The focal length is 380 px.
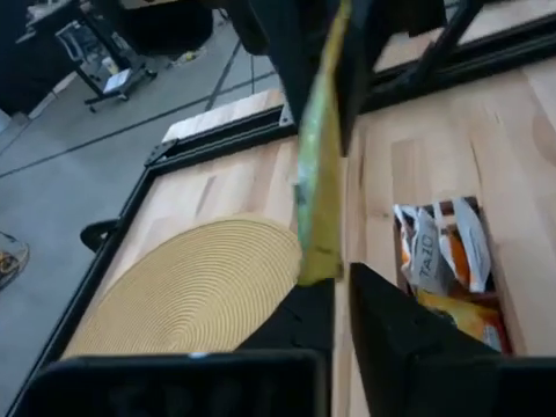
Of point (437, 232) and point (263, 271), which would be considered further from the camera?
point (263, 271)

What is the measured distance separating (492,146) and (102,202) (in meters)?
2.882

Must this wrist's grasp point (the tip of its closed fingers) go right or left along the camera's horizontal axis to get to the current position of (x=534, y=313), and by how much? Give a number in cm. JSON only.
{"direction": "right", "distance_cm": 18.2}

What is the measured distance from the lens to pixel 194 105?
3.222m

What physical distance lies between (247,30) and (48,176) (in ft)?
13.732

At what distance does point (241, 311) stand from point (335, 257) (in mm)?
341

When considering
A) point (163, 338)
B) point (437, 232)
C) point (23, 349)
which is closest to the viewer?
point (437, 232)

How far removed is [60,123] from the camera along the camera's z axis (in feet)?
15.521

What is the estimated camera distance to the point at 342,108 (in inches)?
4.57

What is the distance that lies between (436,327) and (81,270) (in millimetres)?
2632

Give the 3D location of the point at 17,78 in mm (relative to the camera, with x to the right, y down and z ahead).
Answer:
(-3038, -1529, 4656)

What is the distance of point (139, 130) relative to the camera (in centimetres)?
343.0

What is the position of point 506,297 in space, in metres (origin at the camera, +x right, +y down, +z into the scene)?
(0.188, 0.073, 0.291)

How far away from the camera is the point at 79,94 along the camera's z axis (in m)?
5.179

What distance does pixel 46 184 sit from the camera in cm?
361.2

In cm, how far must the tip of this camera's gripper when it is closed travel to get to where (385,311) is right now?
3.6

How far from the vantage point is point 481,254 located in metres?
0.250

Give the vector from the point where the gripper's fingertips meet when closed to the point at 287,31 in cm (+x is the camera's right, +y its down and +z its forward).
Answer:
(-1.6, -7.8, 1.4)

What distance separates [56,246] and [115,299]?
2562 mm

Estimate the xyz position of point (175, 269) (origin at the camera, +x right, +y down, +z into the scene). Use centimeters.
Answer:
(-13.8, 8.3, 52.3)

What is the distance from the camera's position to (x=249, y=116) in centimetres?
67.3

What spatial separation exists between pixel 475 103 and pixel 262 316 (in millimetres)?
369

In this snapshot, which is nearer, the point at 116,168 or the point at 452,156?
the point at 452,156

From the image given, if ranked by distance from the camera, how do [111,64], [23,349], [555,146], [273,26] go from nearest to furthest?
[273,26] → [555,146] → [23,349] → [111,64]

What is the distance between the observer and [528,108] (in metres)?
0.410

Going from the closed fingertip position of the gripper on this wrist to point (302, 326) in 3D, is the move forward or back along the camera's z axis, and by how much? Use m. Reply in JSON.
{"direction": "back", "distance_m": 0.041}
